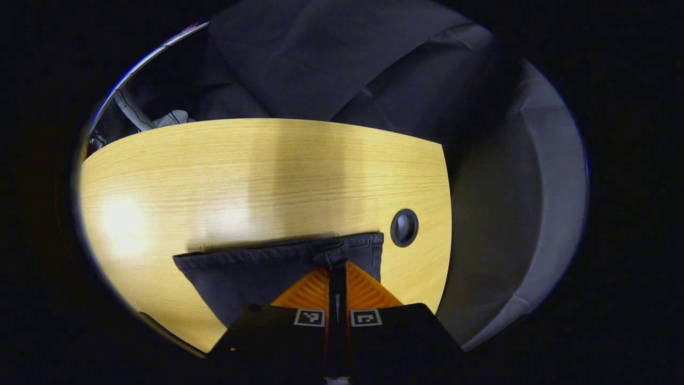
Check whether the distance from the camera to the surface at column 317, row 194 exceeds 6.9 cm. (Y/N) Y
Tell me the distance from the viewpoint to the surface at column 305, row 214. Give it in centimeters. 15 cm
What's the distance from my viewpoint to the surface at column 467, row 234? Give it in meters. 0.22 m
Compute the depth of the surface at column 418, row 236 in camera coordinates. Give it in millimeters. 216 mm
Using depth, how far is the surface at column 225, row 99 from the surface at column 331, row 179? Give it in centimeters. 80 cm
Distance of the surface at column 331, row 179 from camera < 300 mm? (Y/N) Y
